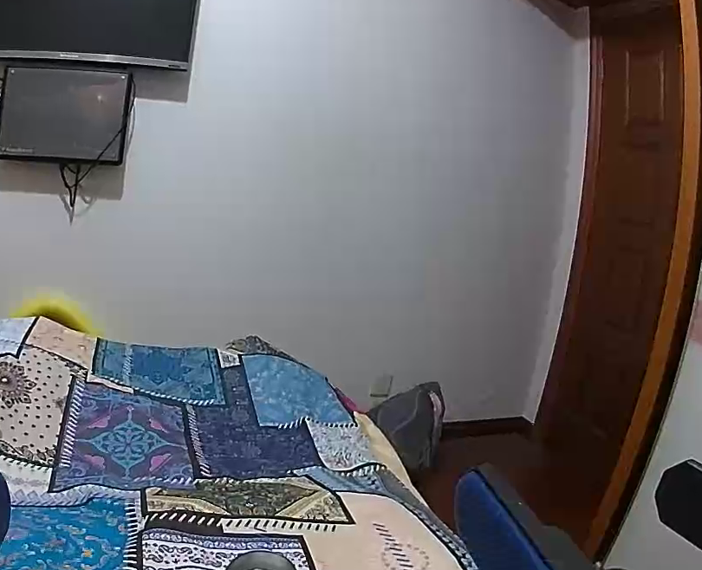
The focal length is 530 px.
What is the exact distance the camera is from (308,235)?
1.79 meters

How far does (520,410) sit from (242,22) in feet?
6.69

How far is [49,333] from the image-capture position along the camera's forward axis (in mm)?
895

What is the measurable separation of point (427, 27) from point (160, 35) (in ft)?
3.25

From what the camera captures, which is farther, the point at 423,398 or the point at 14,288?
the point at 423,398

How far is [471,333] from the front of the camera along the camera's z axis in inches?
86.37

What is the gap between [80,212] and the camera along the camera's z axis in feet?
4.79

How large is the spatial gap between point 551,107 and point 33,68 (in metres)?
2.02

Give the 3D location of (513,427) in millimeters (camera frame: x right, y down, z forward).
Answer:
(797, 654, 2403)

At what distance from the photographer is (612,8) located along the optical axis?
6.421 ft

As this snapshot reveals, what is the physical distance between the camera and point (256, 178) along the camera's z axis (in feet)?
5.52

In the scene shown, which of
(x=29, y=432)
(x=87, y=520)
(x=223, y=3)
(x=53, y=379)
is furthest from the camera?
(x=223, y=3)

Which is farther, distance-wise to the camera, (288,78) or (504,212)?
(504,212)

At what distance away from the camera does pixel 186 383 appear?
3.172 ft

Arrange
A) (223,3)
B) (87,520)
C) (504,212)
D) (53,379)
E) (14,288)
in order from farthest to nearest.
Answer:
(504,212), (223,3), (14,288), (53,379), (87,520)

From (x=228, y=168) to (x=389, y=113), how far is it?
2.025 ft

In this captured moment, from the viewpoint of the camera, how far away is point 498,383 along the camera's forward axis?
7.650 ft

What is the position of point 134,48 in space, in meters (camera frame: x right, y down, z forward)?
(-0.603, -0.715, 1.374)

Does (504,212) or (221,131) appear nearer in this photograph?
(221,131)

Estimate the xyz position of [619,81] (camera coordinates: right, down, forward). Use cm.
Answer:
(120.2, -86.7, 198.3)

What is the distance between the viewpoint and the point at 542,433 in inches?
89.87

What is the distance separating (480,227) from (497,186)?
187 mm

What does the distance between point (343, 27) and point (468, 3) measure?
1.943 feet
